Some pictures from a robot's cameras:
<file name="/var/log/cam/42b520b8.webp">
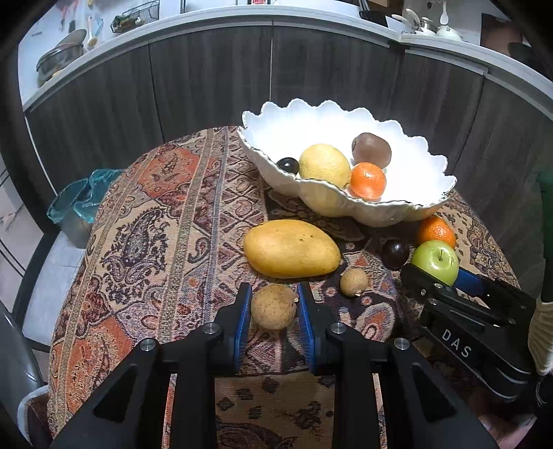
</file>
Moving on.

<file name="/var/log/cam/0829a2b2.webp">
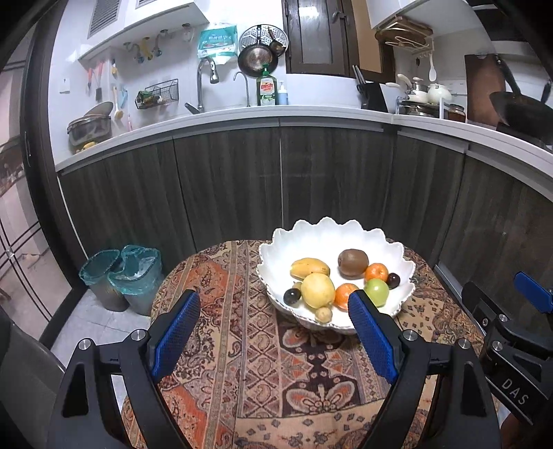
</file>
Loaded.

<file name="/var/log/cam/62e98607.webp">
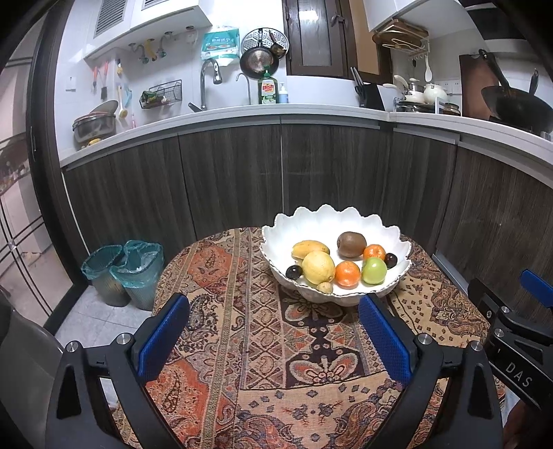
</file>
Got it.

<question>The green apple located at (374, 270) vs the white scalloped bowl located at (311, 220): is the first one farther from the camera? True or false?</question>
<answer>false</answer>
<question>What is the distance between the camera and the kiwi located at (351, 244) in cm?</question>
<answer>39.1 cm</answer>
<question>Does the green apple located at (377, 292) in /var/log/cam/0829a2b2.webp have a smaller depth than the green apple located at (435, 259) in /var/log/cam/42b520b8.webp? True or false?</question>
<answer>false</answer>
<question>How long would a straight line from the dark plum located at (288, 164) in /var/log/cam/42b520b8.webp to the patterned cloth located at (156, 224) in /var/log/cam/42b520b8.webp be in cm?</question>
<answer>15.2 cm</answer>
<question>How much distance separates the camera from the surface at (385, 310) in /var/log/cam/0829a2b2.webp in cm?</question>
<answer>30.1 cm</answer>
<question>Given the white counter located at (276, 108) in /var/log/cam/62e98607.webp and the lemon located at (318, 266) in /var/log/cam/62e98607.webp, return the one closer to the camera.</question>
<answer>the lemon</answer>
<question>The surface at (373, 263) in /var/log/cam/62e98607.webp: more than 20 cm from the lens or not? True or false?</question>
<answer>true</answer>
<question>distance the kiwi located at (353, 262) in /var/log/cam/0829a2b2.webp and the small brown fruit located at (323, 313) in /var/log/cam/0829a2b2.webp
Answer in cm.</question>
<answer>12.2 cm</answer>
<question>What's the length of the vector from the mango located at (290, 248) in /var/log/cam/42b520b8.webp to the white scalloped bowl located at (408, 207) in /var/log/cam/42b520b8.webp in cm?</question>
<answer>9.8 cm</answer>
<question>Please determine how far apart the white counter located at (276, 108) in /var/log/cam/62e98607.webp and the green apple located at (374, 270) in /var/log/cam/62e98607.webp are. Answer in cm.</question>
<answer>62.6 cm</answer>
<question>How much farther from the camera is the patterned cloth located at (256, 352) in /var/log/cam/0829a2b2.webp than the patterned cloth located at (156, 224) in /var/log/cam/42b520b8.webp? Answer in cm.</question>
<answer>7.7 cm</answer>
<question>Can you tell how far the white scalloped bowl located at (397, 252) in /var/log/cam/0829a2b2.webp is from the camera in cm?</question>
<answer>36.9 cm</answer>
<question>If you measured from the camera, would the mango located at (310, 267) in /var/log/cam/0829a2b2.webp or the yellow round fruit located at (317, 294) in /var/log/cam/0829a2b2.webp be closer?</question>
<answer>the yellow round fruit</answer>
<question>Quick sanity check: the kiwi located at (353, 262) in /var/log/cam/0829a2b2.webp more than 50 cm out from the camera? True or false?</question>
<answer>false</answer>
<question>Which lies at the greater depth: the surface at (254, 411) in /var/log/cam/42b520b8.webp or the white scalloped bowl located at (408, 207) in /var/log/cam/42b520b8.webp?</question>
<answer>the white scalloped bowl located at (408, 207) in /var/log/cam/42b520b8.webp</answer>
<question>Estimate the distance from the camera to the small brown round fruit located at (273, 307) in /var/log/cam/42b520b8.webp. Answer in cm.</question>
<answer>10.5 cm</answer>
